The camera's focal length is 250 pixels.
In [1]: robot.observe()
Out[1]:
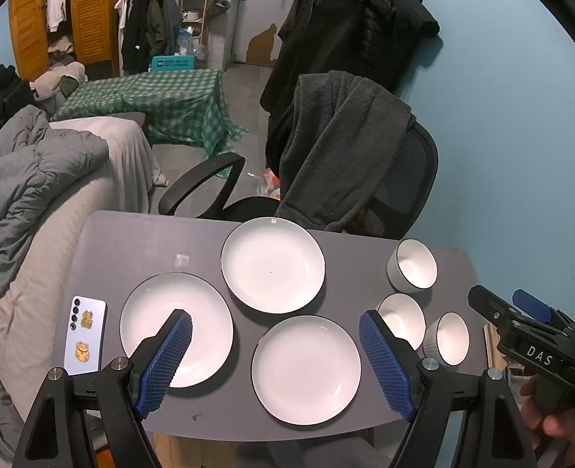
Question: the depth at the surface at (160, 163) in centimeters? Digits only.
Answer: 128

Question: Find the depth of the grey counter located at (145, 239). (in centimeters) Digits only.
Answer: 37

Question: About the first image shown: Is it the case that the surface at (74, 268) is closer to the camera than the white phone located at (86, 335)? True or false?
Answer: False

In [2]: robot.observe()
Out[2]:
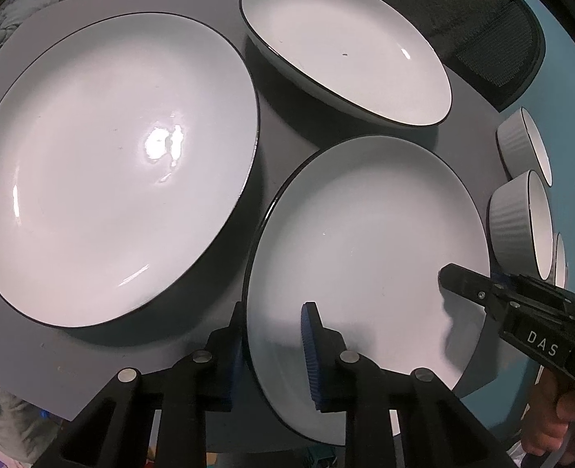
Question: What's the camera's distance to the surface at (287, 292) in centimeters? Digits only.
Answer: 11

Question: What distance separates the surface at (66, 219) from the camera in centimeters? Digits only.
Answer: 9

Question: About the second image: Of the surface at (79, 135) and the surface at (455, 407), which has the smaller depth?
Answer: surface at (455, 407)

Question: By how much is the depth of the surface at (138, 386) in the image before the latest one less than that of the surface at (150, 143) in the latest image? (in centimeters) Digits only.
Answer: 5

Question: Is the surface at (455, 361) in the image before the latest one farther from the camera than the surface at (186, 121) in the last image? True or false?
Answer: True

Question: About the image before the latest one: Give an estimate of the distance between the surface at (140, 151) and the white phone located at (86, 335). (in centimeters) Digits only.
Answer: 94

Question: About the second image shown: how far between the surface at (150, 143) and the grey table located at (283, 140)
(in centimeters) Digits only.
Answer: 7

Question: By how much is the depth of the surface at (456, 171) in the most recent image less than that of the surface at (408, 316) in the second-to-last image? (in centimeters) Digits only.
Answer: 21

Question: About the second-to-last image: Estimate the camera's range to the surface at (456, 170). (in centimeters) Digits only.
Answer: 65

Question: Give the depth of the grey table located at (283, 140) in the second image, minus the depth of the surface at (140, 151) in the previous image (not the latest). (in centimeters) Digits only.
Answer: -81

